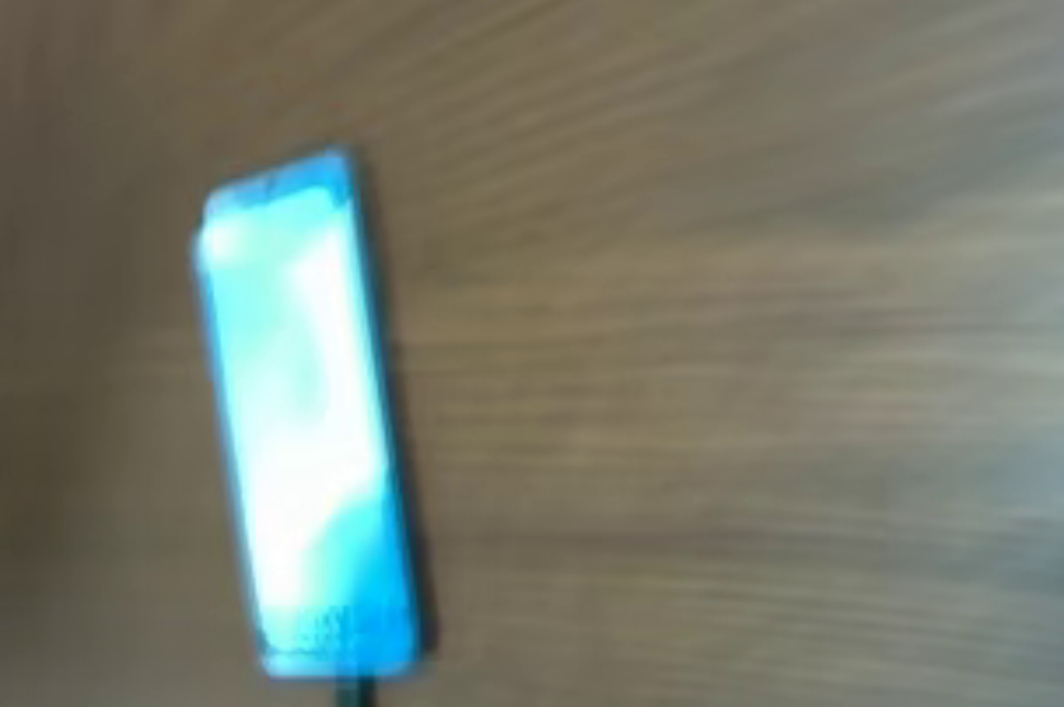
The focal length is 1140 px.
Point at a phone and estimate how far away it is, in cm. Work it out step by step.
Pixel: (285, 257)
Endpoints: (269, 171), (348, 676)
Apparent size = sqrt((348 - 269)^2 + (676 - 171)^2) = 511 px
True size ≈ 16.5 cm
Distance = focal length * true size / apparent size = 1140 * 16.5 / 511 = 36.8 cm
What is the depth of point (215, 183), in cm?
38.6
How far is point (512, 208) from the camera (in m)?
0.32
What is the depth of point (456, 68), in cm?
32.8
